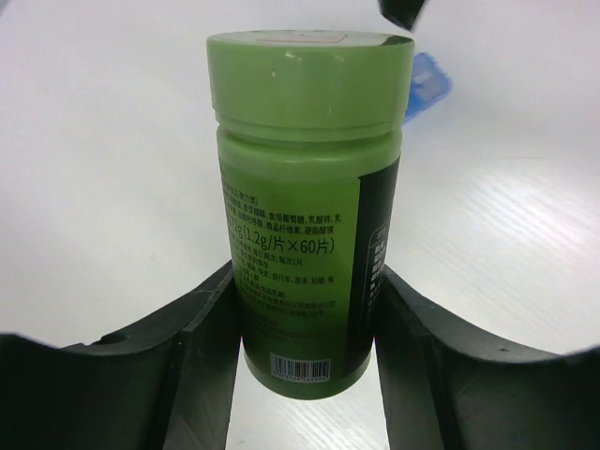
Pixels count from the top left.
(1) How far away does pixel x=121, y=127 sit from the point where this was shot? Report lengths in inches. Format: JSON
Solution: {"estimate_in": 14.1}
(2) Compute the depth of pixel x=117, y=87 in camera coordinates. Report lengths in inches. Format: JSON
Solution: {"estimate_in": 14.3}
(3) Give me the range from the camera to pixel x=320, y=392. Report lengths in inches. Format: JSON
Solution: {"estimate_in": 4.7}
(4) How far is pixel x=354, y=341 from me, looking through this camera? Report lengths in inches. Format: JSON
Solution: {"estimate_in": 4.4}
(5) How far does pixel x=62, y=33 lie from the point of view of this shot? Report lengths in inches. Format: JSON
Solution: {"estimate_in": 15.1}
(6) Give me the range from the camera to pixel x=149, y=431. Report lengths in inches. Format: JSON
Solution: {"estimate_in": 2.6}
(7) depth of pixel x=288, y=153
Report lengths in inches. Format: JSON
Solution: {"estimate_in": 3.0}
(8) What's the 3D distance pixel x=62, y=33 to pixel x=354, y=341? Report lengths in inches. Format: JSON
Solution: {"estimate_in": 17.8}
